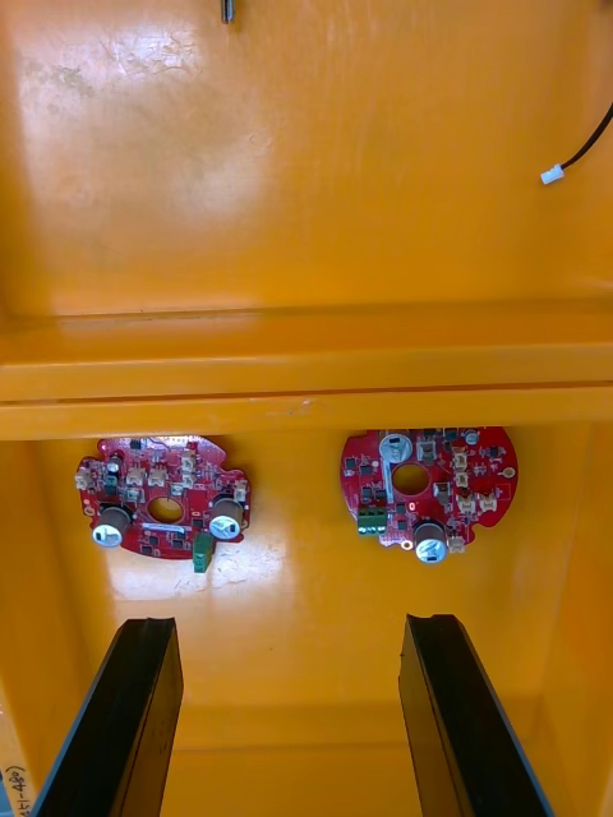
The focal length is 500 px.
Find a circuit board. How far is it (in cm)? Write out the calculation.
Pixel: (456, 480)
Edges: (344, 493), (515, 488)
Apparent size = sqrt((515 - 344)^2 + (493 - 488)^2) = 171 px
Real size: about 8.9 cm
Depth = focal length * real size / apparent size = 500 * 8.9 / 171 = 26.0 cm
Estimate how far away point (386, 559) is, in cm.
29.4
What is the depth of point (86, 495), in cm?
27.0
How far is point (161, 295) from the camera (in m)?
0.241
